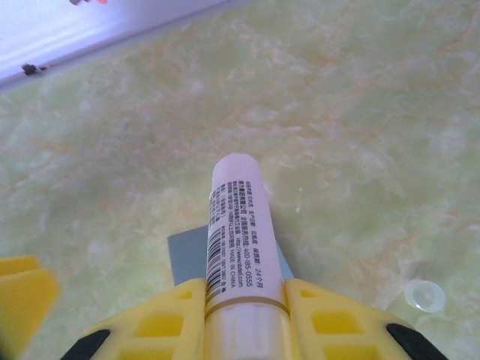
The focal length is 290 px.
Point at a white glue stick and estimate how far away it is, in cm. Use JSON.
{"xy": [247, 325], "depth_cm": 6.7}
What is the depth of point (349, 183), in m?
0.311
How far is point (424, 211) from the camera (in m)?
0.285
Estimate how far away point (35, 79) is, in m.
0.494
